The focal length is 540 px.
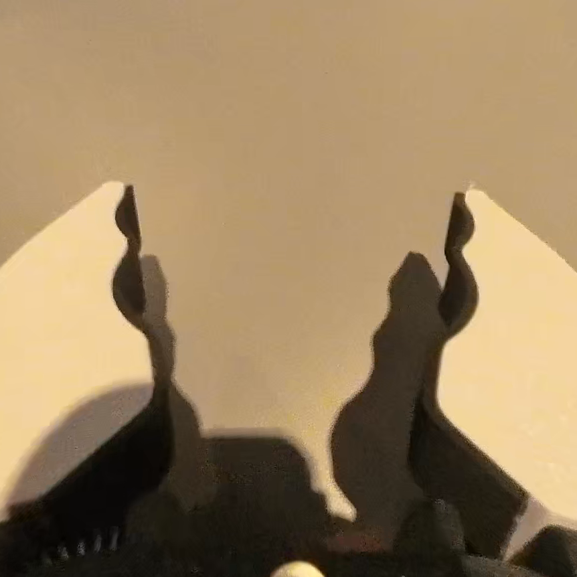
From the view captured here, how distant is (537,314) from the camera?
0.280 ft

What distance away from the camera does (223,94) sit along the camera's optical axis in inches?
8.41

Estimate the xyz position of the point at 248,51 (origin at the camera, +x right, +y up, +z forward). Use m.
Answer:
(-0.017, 0.105, 0.221)

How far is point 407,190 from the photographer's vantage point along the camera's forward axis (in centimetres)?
19.0

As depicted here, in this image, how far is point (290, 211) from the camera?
0.191 meters

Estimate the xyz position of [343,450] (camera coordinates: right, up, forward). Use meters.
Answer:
(0.016, -0.043, 0.162)

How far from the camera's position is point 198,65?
8.69 inches

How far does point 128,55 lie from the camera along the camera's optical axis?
226mm

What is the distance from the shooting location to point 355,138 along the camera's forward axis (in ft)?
0.658

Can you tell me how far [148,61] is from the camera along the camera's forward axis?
0.223 m

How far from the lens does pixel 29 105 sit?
21.9cm

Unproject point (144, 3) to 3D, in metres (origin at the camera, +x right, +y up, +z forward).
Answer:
(-0.068, 0.137, 0.238)
